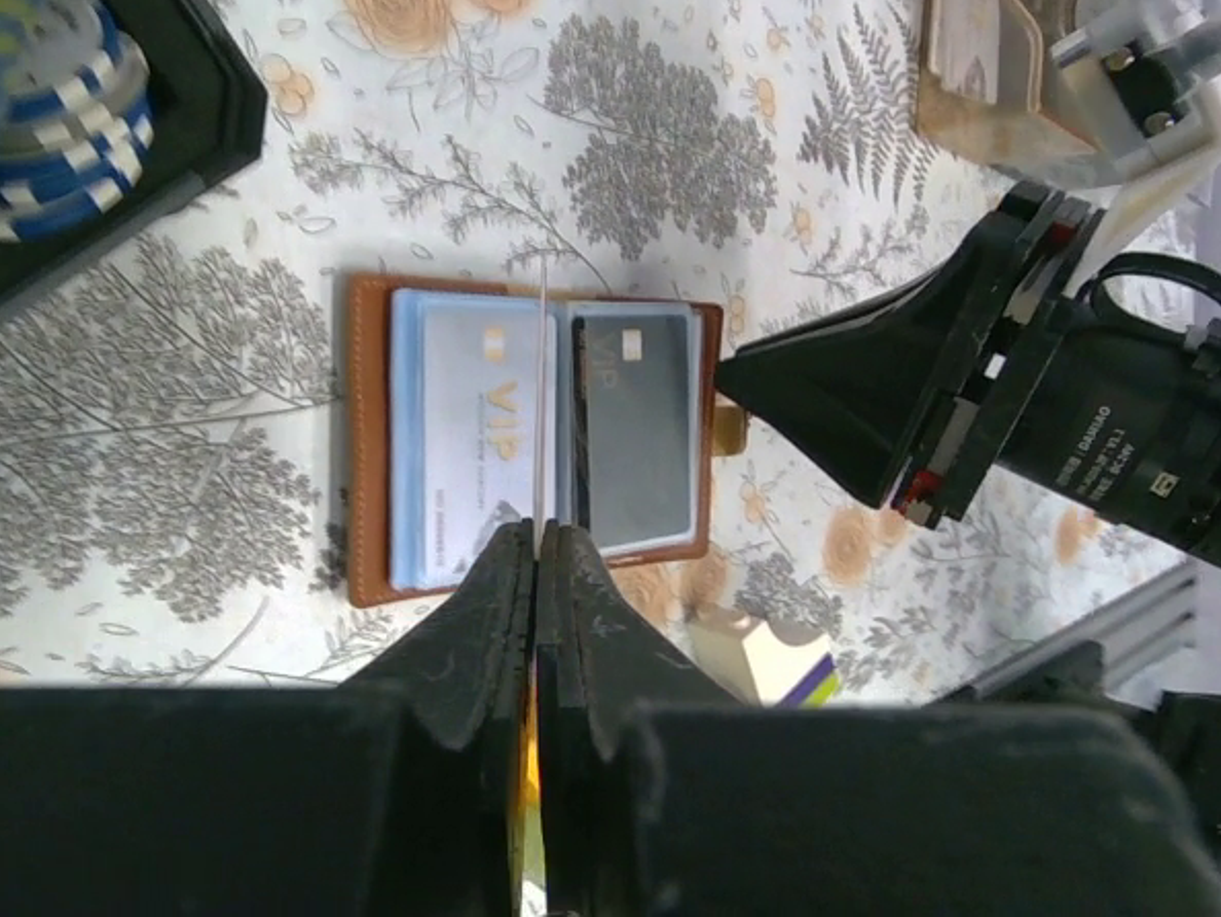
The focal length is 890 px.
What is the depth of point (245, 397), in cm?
25.8
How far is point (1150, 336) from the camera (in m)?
0.249
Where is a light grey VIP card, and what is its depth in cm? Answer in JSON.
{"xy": [482, 329], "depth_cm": 29.5}
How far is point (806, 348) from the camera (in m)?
0.302
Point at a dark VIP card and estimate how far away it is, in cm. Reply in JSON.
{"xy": [632, 340], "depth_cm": 33.0}
